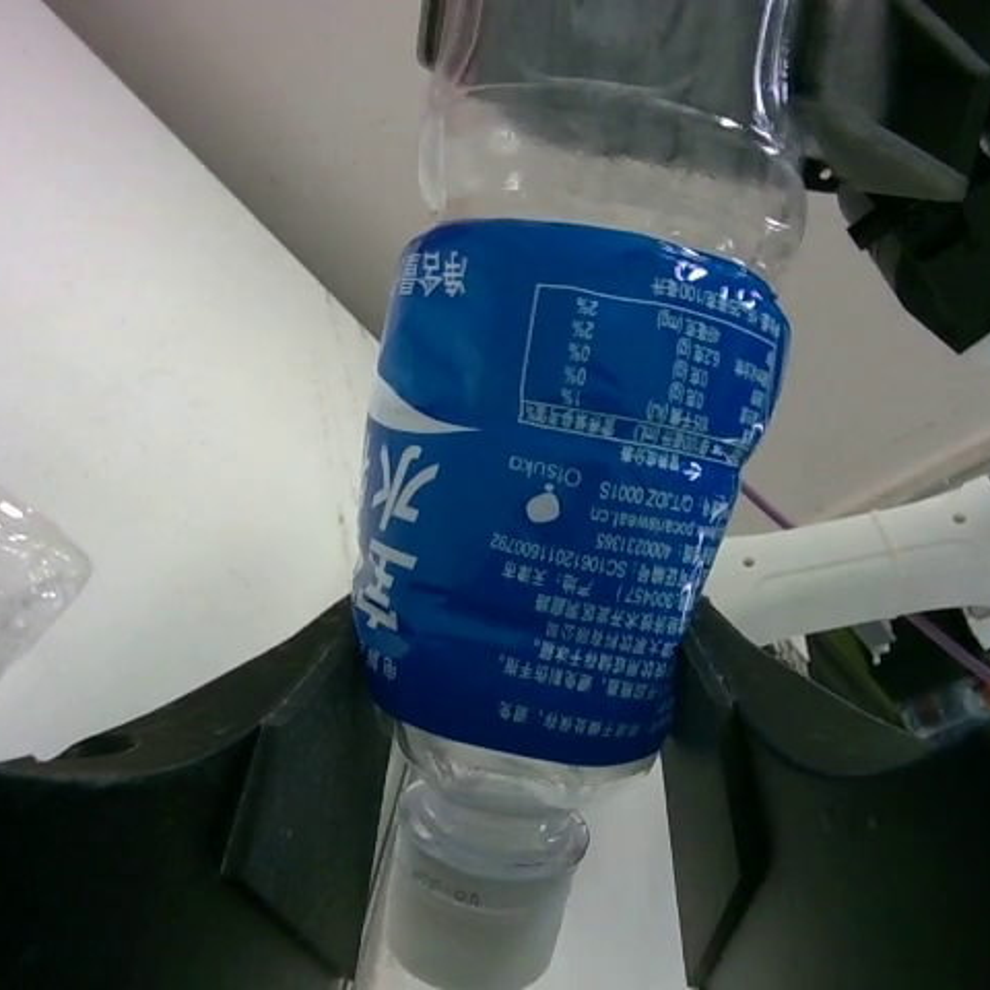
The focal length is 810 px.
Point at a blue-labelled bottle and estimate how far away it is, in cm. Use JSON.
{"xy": [584, 345], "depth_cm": 9.8}
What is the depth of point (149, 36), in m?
0.614
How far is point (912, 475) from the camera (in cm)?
76.8
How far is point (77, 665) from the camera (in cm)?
34.0
